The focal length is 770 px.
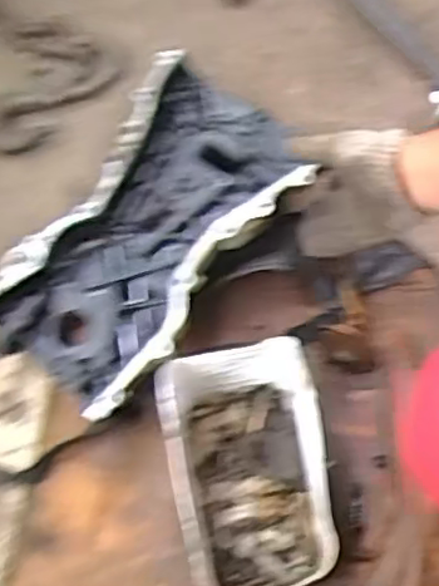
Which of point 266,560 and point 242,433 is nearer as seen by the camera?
point 266,560

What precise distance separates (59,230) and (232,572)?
0.383 meters

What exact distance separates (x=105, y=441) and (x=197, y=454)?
0.091 m

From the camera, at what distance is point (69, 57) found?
966 mm

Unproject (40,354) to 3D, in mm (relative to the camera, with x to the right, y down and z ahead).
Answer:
(-176, 62, 775)

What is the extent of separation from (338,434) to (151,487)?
18.8 centimetres

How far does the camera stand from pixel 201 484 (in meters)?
0.723

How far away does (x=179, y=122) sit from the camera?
86.9 centimetres

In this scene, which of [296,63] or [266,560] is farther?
[296,63]

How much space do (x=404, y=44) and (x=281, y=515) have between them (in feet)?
1.941

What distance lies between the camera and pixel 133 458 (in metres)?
0.747

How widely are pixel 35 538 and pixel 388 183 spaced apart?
0.449 meters

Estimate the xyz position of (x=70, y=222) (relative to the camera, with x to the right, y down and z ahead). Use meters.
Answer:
(-0.151, -0.070, 0.812)

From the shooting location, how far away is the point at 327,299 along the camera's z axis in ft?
2.593

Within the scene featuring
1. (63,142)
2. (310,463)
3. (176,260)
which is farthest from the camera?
(63,142)

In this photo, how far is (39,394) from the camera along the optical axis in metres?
0.790

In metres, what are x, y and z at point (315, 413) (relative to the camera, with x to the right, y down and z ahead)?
(0.082, 0.103, 0.647)

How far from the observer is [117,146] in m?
0.837

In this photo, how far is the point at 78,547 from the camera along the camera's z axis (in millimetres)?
708

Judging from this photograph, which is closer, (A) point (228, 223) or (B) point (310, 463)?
(B) point (310, 463)

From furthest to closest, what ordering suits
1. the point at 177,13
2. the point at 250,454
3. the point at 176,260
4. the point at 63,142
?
the point at 177,13 > the point at 63,142 > the point at 176,260 > the point at 250,454

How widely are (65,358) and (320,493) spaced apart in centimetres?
28.5

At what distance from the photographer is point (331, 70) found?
0.952 meters
